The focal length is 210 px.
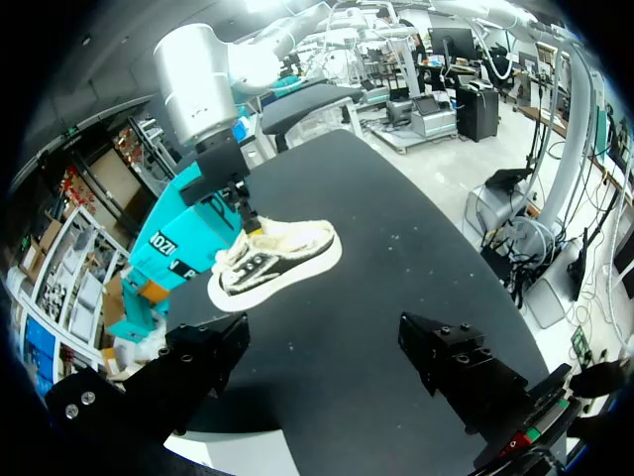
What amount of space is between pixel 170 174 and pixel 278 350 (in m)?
4.066

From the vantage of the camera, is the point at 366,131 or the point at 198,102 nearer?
the point at 198,102

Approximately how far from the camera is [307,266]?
1.073ft

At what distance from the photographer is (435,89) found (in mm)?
1721

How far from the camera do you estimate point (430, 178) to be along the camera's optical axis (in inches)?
54.68

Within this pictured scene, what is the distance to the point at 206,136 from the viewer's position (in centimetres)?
21.8

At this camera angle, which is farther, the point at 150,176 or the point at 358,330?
the point at 150,176

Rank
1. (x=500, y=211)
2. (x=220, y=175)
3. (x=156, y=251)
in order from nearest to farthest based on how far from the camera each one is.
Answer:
(x=220, y=175)
(x=156, y=251)
(x=500, y=211)

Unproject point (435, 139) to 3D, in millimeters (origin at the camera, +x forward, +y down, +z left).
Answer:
(1650, -1023, -1090)

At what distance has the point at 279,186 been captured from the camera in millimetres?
561

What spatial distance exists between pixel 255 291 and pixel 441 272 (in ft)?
0.970

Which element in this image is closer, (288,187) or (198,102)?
(198,102)

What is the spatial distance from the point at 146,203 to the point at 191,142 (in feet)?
14.249

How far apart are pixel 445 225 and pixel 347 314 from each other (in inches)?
8.64

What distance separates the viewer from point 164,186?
3020 mm

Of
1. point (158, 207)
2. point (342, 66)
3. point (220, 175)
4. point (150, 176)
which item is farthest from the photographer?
point (342, 66)

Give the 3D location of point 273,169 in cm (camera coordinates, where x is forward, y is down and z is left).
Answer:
(64.9, -24.8, 16.5)

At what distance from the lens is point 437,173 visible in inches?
55.23

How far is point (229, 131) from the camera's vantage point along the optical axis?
0.234 m

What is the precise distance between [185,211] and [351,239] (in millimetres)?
320

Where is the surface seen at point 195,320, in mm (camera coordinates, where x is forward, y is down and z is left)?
(375, 167, 280)

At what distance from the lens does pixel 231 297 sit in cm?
32.9

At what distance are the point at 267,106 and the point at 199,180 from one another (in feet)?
6.849
